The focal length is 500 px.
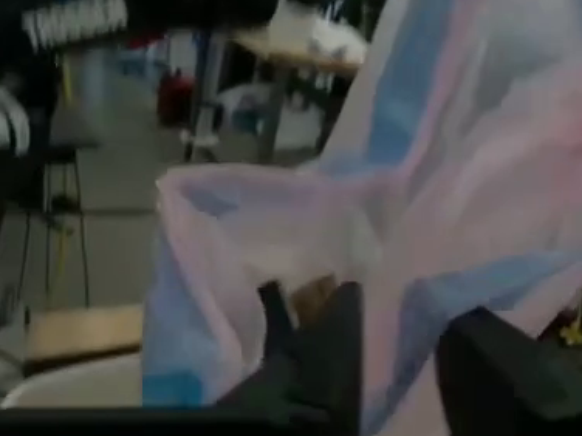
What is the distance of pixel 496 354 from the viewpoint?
68mm

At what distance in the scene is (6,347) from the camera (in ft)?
2.306

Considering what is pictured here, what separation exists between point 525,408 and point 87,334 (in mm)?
781

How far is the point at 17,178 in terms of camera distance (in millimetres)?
462

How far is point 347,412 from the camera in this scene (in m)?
0.072

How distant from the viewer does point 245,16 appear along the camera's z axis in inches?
13.21

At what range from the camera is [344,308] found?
0.294 ft

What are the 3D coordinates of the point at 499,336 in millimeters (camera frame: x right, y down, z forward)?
(32, 19, 74)

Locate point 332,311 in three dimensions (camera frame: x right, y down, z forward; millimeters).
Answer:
(8, 17, 89)

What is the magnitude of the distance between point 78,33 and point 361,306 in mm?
377

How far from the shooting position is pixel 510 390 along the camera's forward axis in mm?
60

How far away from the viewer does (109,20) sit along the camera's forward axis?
1.250ft

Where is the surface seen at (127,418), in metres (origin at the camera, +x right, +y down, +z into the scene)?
(-0.011, 0.014, 0.037)

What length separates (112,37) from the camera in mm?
384
